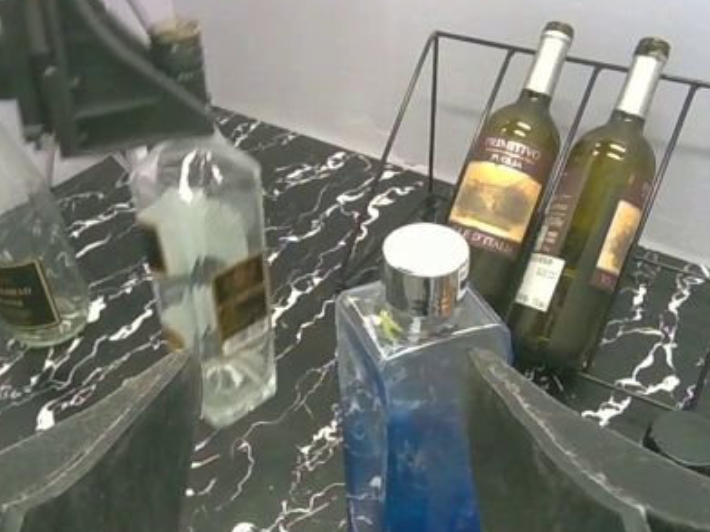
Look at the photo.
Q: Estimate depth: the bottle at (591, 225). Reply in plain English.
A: 59.2 centimetres or so.
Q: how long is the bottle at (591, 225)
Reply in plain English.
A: About 29.9 centimetres, I think.
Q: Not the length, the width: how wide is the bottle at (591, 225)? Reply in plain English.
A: Something like 7.3 centimetres.
